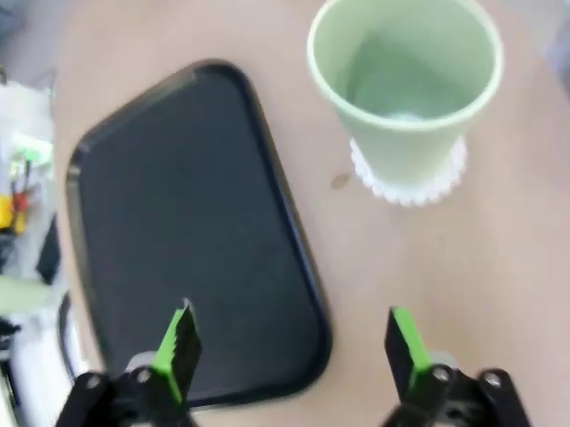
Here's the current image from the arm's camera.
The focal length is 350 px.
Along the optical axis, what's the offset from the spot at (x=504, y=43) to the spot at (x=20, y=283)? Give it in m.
0.270 metres.
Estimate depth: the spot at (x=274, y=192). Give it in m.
0.297 metres.
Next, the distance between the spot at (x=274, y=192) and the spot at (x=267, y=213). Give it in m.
0.019 metres.
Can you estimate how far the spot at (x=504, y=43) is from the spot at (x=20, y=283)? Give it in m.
0.820 metres.
